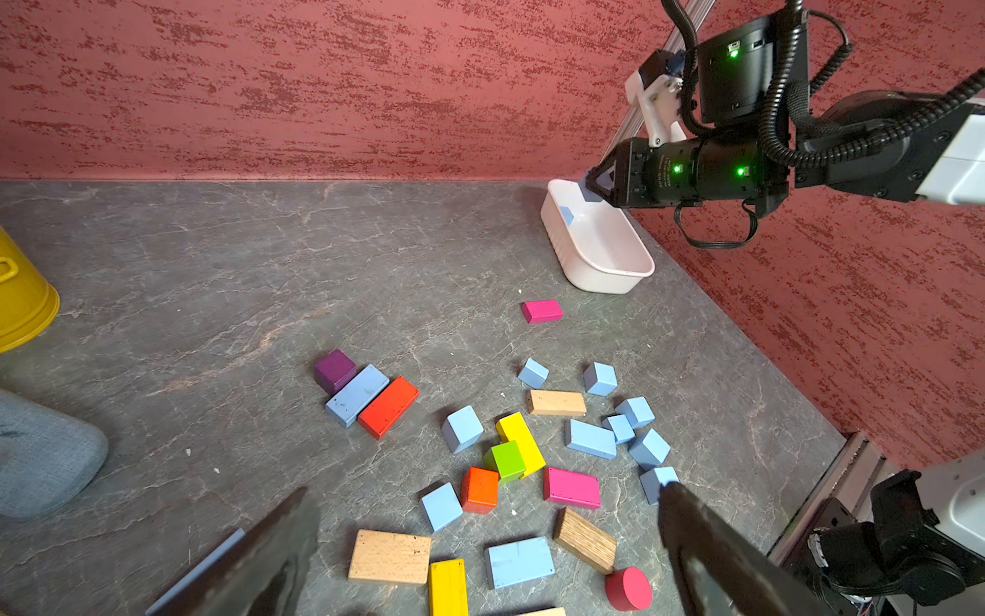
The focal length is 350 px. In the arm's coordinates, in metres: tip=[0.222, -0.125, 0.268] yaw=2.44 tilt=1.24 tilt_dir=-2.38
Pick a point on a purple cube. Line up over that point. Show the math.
Purple cube: at (336, 370)
Where the gripper would land: (387, 600)
Offset right in the picture ≈ -0.086 m
Offset up in the picture ≈ 0.167 m
Picture right, in the arm's axes = (cos(yaw), sin(yaw)) = (cos(2.44), sin(2.44)) = (-0.764, 0.645)
Picture up, in the arm's axes = (-sin(yaw), cos(yaw)) = (-0.645, -0.764)
Move = offset right * picture right + offset up * picture up = -0.086 * (-0.764, 0.645) + 0.167 * (-0.645, -0.764) = (-0.042, -0.183) m
Target = tip + move = (0.222, -0.125) + (-0.042, -0.183) = (0.180, -0.308) m
Length of the move = sqrt((-0.042)^2 + (-0.183)^2) = 0.188 m
Already lined up (within 0.02 m)? 0.188 >= 0.02, so no
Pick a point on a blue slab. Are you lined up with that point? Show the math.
Blue slab: at (590, 439)
Where the gripper would land: (387, 600)
Offset right in the picture ≈ 0.209 m
Offset up in the picture ≈ 0.145 m
Picture right, in the arm's axes = (cos(yaw), sin(yaw)) = (cos(2.44), sin(2.44)) = (-0.764, 0.645)
Picture up, in the arm's axes = (-sin(yaw), cos(yaw)) = (-0.645, -0.764)
Move = offset right * picture right + offset up * picture up = 0.209 * (-0.764, 0.645) + 0.145 * (-0.645, -0.764) = (-0.253, 0.024) m
Target = tip + move = (0.222, -0.125) + (-0.253, 0.024) = (-0.031, -0.101) m
Length of the move = sqrt((-0.253)^2 + 0.024^2) = 0.254 m
Lined up (within 0.02 m)? 0.254 >= 0.02, so no
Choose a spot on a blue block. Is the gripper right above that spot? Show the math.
Blue block: at (364, 388)
Where the gripper would land: (387, 600)
Offset right in the picture ≈ -0.057 m
Offset up in the picture ≈ 0.162 m
Picture right, in the arm's axes = (cos(yaw), sin(yaw)) = (cos(2.44), sin(2.44)) = (-0.764, 0.645)
Picture up, in the arm's axes = (-sin(yaw), cos(yaw)) = (-0.645, -0.764)
Move = offset right * picture right + offset up * picture up = -0.057 * (-0.764, 0.645) + 0.162 * (-0.645, -0.764) = (-0.061, -0.161) m
Target = tip + move = (0.222, -0.125) + (-0.061, -0.161) = (0.161, -0.286) m
Length of the move = sqrt((-0.061)^2 + (-0.161)^2) = 0.172 m
Lined up (within 0.02 m)? 0.172 >= 0.02, so no
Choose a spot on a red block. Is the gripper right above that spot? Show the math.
Red block: at (398, 396)
Where the gripper would land: (387, 600)
Offset right in the picture ≈ -0.021 m (measured in the arm's xy plane; from this camera angle, the point appears right of the landing spot)
Offset up in the picture ≈ 0.159 m
Picture right, in the arm's axes = (cos(yaw), sin(yaw)) = (cos(2.44), sin(2.44)) = (-0.764, 0.645)
Picture up, in the arm's axes = (-sin(yaw), cos(yaw)) = (-0.645, -0.764)
Move = offset right * picture right + offset up * picture up = -0.021 * (-0.764, 0.645) + 0.159 * (-0.645, -0.764) = (-0.087, -0.135) m
Target = tip + move = (0.222, -0.125) + (-0.087, -0.135) = (0.135, -0.260) m
Length of the move = sqrt((-0.087)^2 + (-0.135)^2) = 0.161 m
Lined up (within 0.02 m)? 0.161 >= 0.02, so no
